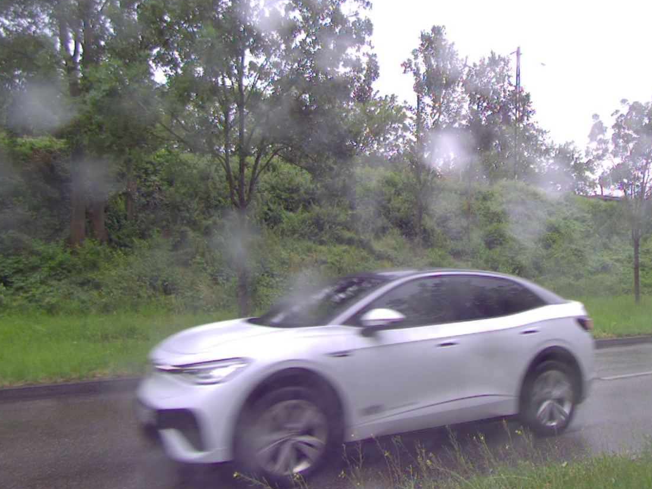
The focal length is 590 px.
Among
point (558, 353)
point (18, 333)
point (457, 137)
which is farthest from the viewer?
point (457, 137)

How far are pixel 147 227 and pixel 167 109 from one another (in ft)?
27.8

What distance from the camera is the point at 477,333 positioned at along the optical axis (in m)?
5.16

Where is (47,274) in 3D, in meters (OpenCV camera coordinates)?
(-7.07, 0.74, 15.51)

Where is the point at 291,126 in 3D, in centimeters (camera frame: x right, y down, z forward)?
(-66, -221, 1158)

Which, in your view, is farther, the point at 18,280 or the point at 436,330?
the point at 18,280

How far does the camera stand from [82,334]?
11.6 meters

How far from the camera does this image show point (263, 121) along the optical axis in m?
12.5

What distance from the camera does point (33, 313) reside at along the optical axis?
13614 mm

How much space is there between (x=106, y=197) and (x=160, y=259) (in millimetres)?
3375

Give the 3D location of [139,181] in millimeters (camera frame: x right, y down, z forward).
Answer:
(-6700, -2174, 21824)

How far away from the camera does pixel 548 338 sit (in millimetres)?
5551

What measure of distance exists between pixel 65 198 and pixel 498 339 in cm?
1771

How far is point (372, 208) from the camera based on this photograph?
78.3 ft

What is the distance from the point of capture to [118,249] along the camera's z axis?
56.4ft

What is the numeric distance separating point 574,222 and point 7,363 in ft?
93.7

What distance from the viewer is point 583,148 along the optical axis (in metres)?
20.9

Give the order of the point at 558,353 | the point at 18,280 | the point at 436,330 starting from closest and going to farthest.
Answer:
the point at 436,330 < the point at 558,353 < the point at 18,280

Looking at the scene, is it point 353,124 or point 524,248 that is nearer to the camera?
point 353,124

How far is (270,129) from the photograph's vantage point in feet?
42.3

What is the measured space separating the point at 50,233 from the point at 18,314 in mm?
5316

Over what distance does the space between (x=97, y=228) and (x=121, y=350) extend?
9.37 metres

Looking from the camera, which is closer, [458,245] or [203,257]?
[203,257]
